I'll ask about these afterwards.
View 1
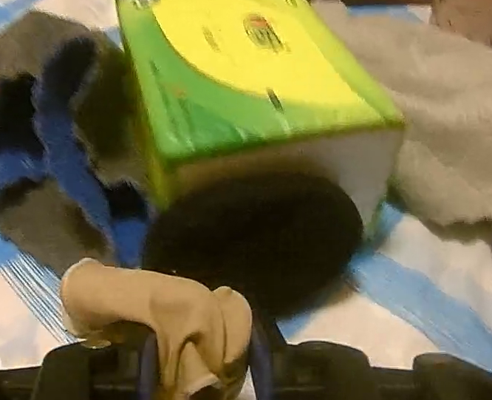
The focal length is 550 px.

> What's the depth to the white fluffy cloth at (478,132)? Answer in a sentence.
It's about 264 mm away.
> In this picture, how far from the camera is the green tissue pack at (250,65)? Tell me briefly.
Roughly 220 mm.
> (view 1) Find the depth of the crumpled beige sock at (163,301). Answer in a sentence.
Its depth is about 125 mm.
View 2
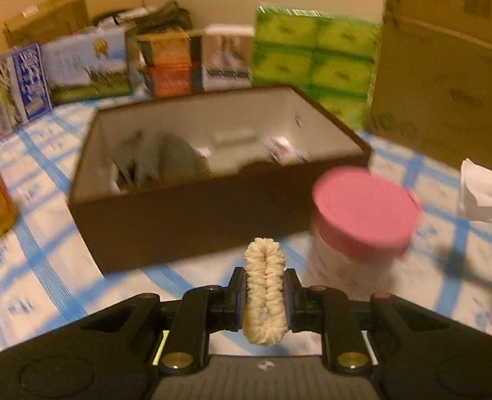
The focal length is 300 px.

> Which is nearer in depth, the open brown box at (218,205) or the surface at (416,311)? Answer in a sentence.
The surface at (416,311) is closer to the camera.
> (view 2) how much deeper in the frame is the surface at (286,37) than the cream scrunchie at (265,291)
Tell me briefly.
Approximately 416 mm.
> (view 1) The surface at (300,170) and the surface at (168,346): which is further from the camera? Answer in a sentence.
The surface at (300,170) is further.
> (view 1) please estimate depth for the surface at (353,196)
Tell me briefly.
233 mm from the camera.
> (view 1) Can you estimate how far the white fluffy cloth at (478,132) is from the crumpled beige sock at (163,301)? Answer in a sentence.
My estimate is 205 mm.
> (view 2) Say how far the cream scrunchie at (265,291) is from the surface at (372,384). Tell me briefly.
~94 mm
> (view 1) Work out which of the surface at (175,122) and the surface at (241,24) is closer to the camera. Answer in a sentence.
The surface at (175,122) is closer to the camera.
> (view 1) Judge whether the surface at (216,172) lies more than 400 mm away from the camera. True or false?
False.
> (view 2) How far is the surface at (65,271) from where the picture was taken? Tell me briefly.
Maybe 324 mm.
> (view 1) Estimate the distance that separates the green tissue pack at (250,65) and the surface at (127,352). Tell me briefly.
Around 148 mm, point to point.
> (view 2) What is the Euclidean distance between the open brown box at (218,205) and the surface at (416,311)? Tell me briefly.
241 mm or so.
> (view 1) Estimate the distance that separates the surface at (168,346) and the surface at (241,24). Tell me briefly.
166 mm
